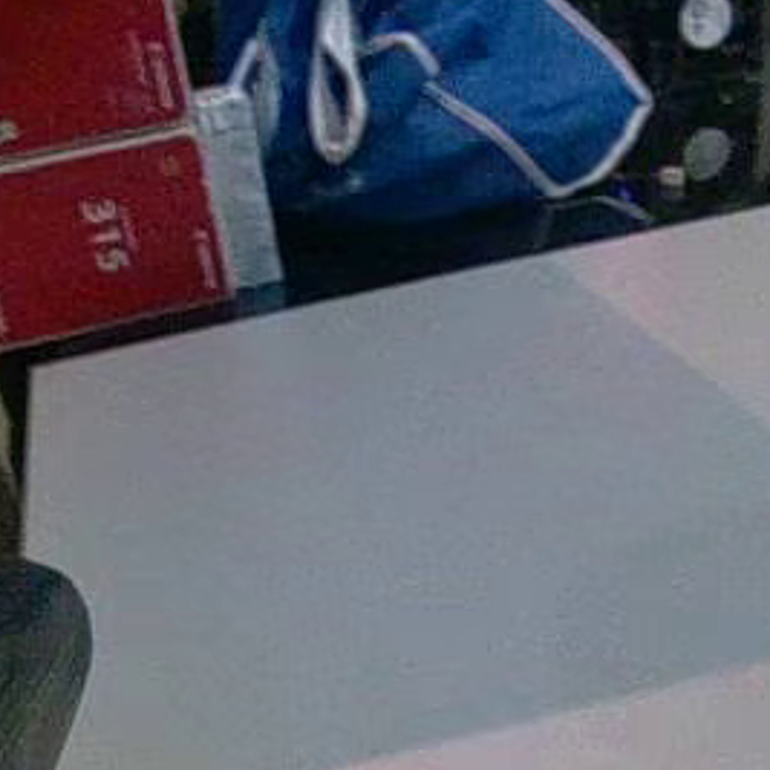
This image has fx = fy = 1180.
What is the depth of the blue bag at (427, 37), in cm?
79.0
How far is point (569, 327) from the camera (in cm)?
58.1
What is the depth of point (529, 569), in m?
0.400
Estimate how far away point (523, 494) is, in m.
0.445
